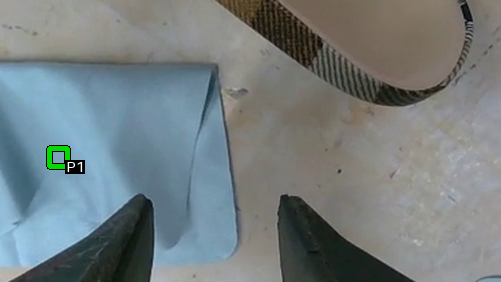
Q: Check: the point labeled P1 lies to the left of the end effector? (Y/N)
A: Y.
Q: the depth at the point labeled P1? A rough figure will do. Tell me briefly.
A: Roughly 0.19 meters.
